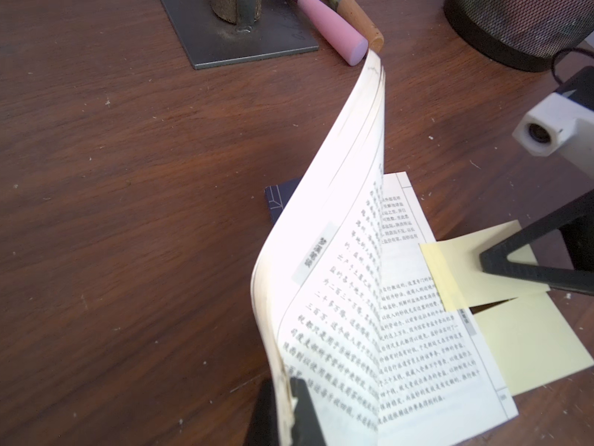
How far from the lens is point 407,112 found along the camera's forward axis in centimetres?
27.5

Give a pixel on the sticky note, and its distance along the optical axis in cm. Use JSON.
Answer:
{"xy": [469, 270], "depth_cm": 20.7}

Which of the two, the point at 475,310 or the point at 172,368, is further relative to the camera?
the point at 475,310

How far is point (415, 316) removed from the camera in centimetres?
18.1

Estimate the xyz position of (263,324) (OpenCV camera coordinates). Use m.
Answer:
(-0.015, 0.040, 0.103)

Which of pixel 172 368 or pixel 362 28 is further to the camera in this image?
pixel 362 28

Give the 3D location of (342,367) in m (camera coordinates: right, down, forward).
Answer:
(0.020, 0.060, 0.109)

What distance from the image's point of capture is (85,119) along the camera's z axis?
195 millimetres

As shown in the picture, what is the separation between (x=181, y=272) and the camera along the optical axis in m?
0.161

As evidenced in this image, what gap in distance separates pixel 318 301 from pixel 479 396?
145 millimetres

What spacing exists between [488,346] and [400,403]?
82mm

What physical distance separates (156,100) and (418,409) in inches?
11.62

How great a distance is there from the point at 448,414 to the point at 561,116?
0.199m

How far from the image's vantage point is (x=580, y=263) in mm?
178

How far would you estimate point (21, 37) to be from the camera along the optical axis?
0.218 m

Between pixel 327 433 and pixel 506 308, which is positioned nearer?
pixel 327 433

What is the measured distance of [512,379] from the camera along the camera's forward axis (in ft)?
0.582

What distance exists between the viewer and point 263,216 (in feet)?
0.621
